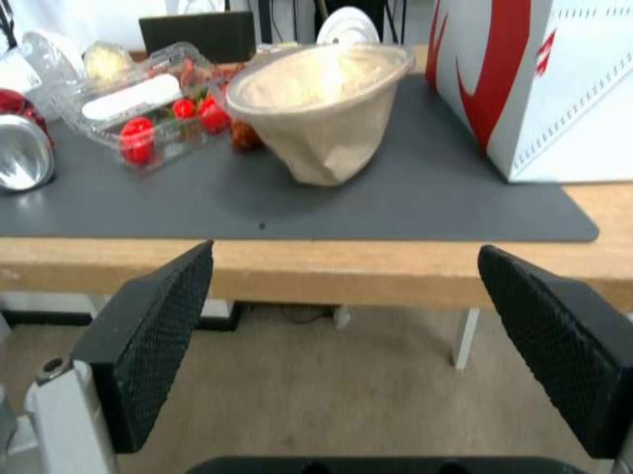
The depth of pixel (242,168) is thirty-two centimetres.
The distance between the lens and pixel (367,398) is one hundred six centimetres.
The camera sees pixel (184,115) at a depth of thirty-nine centimetres.
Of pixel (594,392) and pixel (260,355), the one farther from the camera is pixel (260,355).
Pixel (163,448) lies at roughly ninety-seven centimetres from the camera.
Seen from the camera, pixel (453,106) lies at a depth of thirty-nine centimetres.
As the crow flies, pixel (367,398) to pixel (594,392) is one hundred six centimetres.
